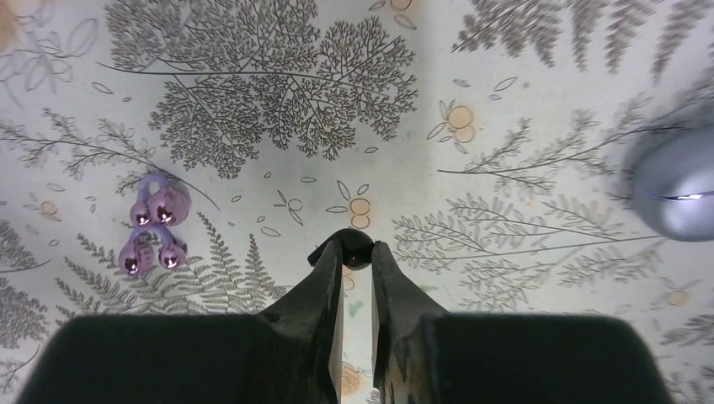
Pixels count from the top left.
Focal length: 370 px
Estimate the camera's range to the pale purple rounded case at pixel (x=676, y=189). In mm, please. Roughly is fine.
141 millimetres
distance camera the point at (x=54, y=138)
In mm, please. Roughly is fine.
173 millimetres
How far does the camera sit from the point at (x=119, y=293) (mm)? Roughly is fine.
208 millimetres
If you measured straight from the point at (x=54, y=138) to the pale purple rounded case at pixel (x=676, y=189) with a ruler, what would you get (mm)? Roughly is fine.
274 millimetres
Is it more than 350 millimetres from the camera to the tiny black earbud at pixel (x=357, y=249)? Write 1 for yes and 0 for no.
0
